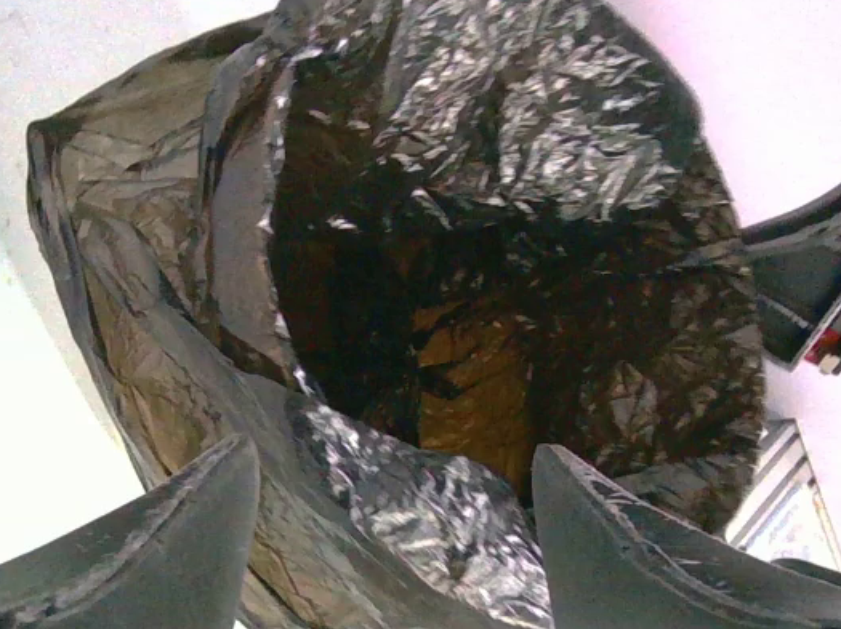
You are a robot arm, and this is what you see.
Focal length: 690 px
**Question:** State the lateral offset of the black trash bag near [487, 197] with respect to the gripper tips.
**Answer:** Right 0.038 m.

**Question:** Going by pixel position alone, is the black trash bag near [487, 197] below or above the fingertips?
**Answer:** Above.

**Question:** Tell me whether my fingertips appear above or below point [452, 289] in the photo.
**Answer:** Below.

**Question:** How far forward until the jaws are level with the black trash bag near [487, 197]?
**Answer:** 0.150 m.

